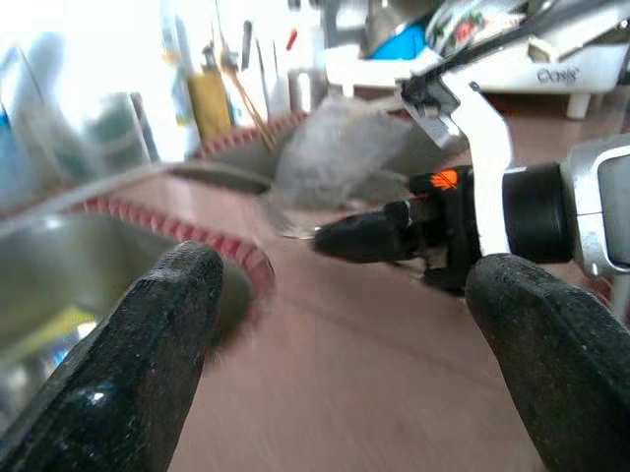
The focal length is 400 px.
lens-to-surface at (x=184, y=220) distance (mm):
366
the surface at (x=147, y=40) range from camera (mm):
457
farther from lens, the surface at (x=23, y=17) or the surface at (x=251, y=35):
surface at (x=251, y=35)
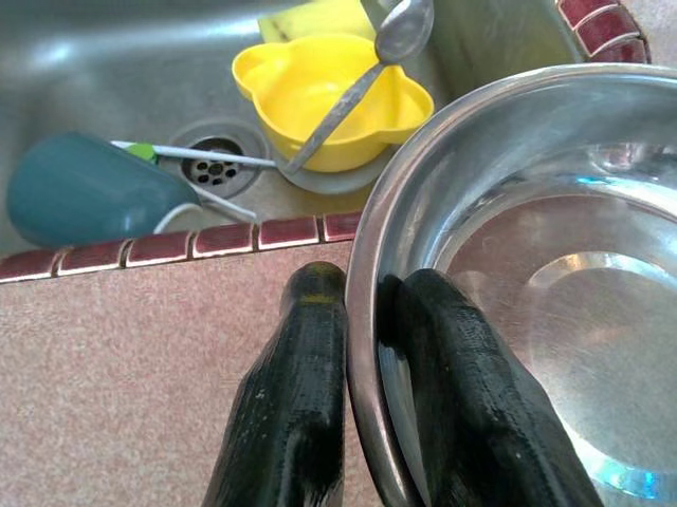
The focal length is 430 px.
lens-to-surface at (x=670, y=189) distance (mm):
145
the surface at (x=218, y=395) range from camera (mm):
139
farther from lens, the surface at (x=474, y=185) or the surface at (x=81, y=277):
surface at (x=81, y=277)
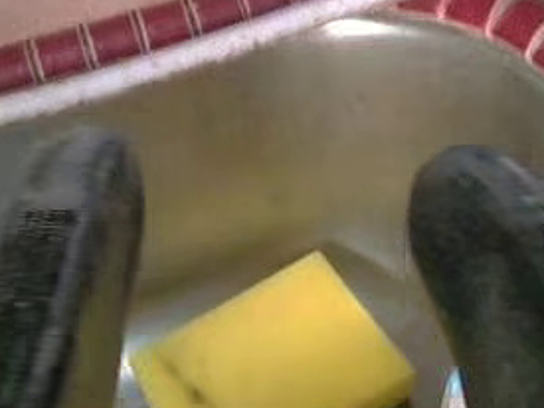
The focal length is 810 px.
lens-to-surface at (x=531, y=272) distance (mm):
76
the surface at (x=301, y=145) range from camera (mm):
306
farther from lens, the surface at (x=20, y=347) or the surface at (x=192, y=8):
surface at (x=192, y=8)
